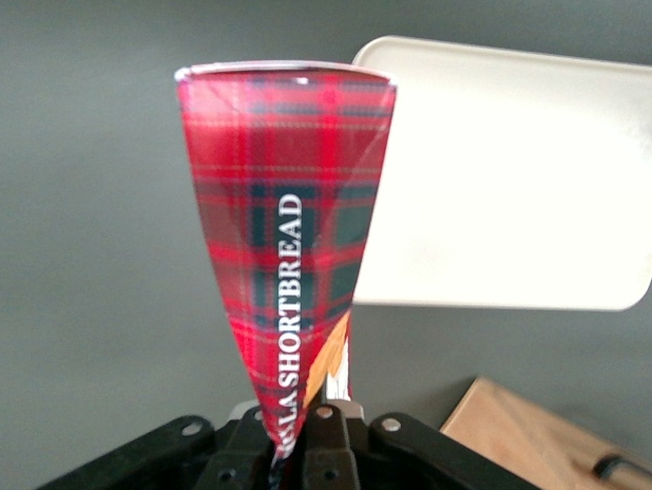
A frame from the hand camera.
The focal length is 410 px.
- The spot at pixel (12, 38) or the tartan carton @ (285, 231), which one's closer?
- The tartan carton @ (285, 231)
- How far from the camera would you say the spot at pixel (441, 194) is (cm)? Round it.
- 43 cm
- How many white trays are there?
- One white tray
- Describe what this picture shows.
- A black gripper is at the base of a red tartan shortbread package, with a white tray and a wooden item on a grey surface behind it.
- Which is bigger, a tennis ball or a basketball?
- A basketball is bigger than a tennis ball.
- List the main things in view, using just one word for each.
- Packaging, tray, gripper, wood
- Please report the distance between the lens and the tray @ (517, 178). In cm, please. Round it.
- 43 cm
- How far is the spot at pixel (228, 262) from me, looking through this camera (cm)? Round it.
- 8 cm
